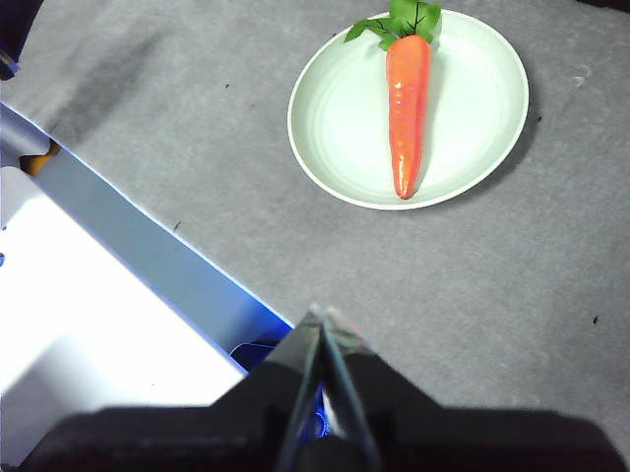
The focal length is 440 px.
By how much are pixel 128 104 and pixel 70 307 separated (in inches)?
8.79

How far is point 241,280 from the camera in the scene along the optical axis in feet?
1.244

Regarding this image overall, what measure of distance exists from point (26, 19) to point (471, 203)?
407mm

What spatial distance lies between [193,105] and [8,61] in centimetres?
16.0

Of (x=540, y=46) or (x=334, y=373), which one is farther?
(x=540, y=46)

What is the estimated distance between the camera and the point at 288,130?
0.393m

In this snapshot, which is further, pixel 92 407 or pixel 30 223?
pixel 30 223

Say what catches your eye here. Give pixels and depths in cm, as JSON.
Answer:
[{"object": "plate", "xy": [472, 108], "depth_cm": 37.9}, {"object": "carrot", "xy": [407, 108], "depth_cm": 36.2}]

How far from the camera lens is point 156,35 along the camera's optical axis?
516 millimetres

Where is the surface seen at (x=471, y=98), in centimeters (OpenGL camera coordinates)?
(12.7, 11.7, -38.3)

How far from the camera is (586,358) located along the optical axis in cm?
29.6

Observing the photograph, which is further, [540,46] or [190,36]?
[190,36]

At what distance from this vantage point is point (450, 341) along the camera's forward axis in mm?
322

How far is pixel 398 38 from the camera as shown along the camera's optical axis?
1.277 ft

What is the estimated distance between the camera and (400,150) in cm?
35.5

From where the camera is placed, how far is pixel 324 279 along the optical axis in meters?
0.362

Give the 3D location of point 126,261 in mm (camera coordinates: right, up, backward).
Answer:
(-188, -25, -426)

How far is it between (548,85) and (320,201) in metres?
0.214
